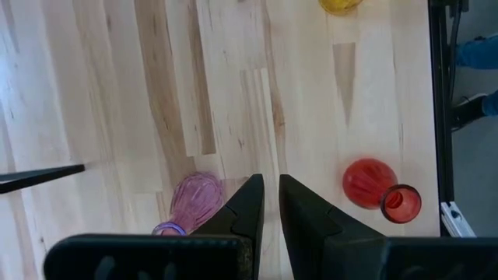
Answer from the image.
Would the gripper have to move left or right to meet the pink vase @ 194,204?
To line up with the pink vase @ 194,204, the gripper must shift left.

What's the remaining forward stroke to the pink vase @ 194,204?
Moving straight along its axis, the tool tip reaches the level of the pink vase @ 194,204 after 217 mm.

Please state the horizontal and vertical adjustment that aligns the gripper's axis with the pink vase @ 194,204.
To center the pink vase @ 194,204 on the tool axis, the gripper moves 93 mm to the left and 155 mm down.

